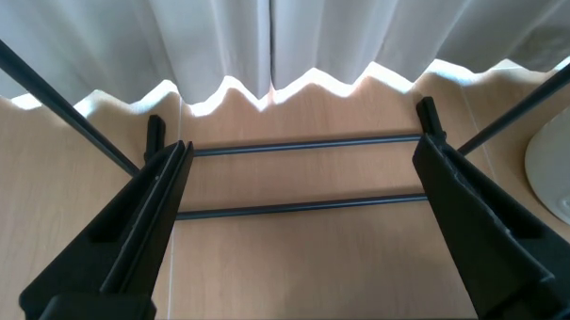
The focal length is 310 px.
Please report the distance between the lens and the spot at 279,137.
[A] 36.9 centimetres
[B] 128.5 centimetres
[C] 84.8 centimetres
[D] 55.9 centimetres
[C] 84.8 centimetres

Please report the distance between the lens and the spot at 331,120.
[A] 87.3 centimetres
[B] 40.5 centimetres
[A] 87.3 centimetres

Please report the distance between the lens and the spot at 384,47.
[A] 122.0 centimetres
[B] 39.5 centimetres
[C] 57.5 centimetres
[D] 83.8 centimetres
[D] 83.8 centimetres

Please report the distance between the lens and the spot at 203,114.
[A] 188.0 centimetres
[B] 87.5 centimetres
[B] 87.5 centimetres

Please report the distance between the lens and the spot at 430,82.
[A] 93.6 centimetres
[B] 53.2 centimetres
[A] 93.6 centimetres

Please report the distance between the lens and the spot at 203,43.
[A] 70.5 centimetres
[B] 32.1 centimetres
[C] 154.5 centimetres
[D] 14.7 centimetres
[A] 70.5 centimetres

